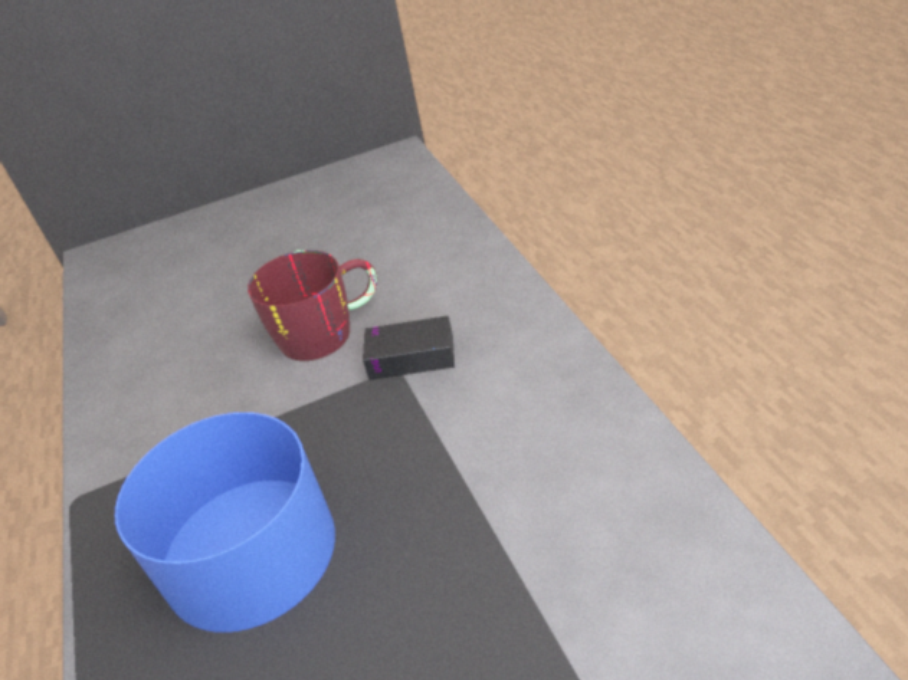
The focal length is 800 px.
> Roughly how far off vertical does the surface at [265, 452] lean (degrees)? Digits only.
0
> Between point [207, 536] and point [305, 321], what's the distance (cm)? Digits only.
23.1
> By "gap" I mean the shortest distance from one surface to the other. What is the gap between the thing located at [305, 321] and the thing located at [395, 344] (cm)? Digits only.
2.7
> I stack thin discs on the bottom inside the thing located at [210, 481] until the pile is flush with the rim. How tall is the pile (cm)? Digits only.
8.6
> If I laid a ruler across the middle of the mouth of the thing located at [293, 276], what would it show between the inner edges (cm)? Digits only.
9.3
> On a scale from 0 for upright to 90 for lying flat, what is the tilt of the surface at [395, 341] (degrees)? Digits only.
90
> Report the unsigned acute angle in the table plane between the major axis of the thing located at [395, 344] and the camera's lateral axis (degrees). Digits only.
2
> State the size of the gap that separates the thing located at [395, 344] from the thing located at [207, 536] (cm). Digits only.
13.8
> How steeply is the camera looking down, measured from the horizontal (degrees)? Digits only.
40
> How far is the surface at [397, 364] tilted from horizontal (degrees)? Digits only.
90
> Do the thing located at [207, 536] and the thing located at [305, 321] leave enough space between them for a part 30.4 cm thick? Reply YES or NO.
NO.
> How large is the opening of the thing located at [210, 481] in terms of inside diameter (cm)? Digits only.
14.2
